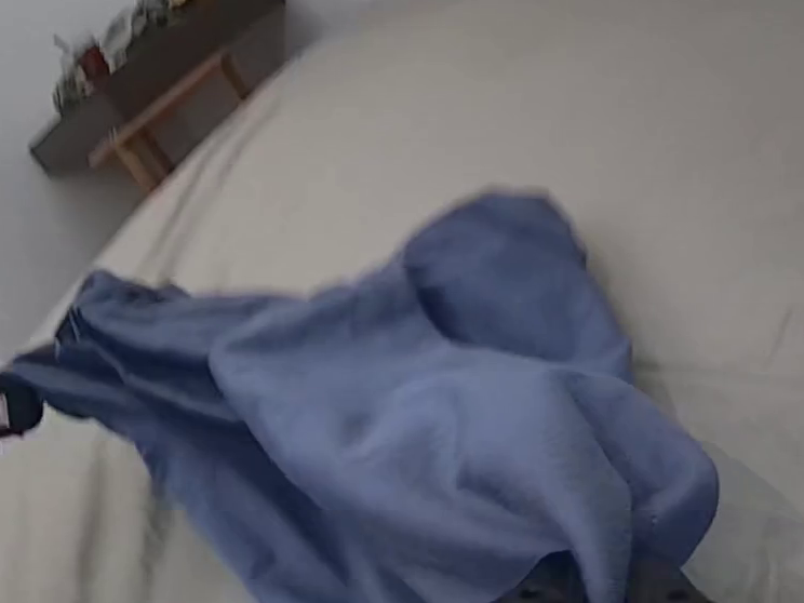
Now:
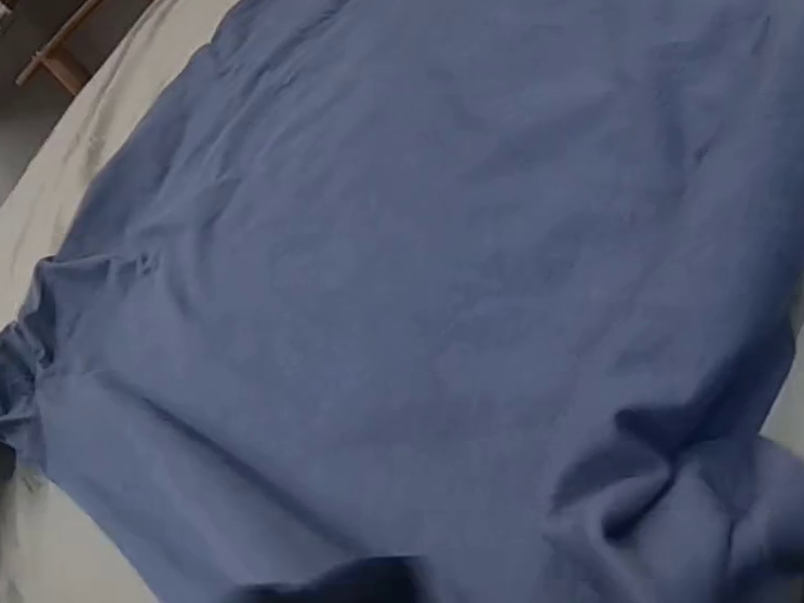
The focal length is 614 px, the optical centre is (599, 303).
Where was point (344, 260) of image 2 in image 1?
out of view
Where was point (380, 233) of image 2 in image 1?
out of view
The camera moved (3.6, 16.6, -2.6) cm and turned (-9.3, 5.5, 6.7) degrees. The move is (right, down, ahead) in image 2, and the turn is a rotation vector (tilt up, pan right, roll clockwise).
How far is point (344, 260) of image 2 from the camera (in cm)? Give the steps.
Match in image 1: out of view, so can't triangulate
Depth by eye ≈ 26.5 cm
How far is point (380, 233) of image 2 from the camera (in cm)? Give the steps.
Match in image 1: out of view, so can't triangulate
Depth by eye ≈ 26.4 cm
